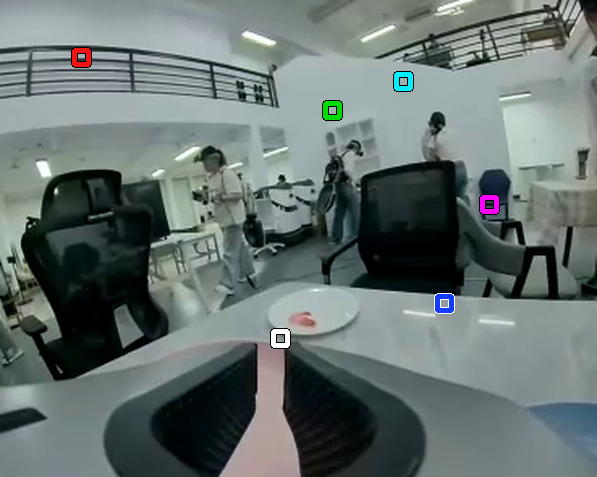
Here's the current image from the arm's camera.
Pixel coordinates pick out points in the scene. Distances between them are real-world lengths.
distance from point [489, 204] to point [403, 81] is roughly 2.2 metres
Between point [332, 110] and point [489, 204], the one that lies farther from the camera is point [332, 110].
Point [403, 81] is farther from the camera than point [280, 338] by 2.9 metres.
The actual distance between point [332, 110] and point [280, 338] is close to 4.3 metres.
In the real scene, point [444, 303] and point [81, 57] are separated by 4.5 metres, point to point.
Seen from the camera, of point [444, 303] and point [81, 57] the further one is point [81, 57].
